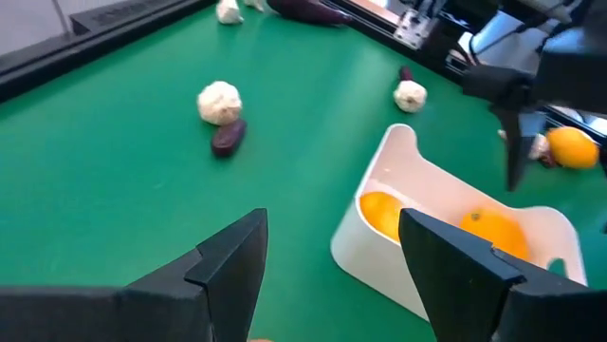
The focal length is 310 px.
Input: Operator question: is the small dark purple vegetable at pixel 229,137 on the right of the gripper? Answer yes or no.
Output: No
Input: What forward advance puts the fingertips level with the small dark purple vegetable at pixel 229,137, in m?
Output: 0.206 m
